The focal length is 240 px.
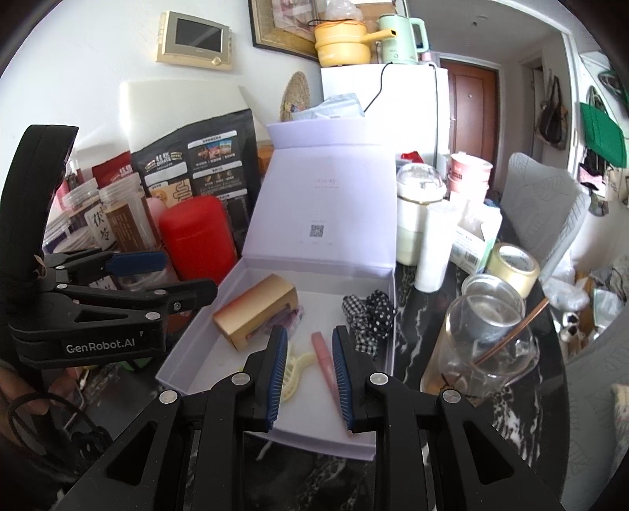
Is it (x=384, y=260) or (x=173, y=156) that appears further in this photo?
(x=173, y=156)

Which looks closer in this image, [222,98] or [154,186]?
[154,186]

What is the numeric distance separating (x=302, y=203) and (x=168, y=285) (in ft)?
0.883

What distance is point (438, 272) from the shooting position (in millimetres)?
318

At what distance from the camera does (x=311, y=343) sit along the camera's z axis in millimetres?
285

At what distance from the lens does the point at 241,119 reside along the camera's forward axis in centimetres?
32.8

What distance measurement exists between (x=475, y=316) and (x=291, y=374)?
0.623 ft

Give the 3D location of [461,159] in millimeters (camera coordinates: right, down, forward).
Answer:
(281, -201, 350)

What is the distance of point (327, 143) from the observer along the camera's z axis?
388 mm

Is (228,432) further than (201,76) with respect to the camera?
No

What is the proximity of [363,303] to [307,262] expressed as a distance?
9.6cm

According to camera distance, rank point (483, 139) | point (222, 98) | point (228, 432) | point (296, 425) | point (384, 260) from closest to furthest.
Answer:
1. point (228, 432)
2. point (296, 425)
3. point (384, 260)
4. point (222, 98)
5. point (483, 139)

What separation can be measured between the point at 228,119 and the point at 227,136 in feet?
0.100

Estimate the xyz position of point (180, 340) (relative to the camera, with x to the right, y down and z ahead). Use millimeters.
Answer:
(-142, 80, 233)

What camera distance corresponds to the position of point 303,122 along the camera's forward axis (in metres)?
0.360

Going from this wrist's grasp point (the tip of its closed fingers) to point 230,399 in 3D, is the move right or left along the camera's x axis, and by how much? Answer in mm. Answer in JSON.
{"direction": "left", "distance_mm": 26}

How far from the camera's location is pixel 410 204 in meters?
0.325

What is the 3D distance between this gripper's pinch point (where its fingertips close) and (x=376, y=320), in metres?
0.116

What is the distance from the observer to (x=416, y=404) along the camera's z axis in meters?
0.065

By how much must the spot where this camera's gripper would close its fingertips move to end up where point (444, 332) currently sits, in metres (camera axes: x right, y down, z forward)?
(0.101, 0.012, 0.029)

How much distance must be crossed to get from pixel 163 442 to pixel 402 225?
0.370 metres

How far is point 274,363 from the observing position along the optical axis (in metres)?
0.087

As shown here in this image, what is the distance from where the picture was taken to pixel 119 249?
241mm

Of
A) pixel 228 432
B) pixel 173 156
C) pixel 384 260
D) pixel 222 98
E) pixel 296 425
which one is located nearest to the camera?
pixel 228 432

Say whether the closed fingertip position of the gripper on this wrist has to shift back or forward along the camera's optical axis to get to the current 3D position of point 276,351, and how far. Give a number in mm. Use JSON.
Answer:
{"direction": "back", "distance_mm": 35}

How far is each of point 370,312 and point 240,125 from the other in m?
0.340

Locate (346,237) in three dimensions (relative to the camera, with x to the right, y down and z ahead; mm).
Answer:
(51, -42, 325)
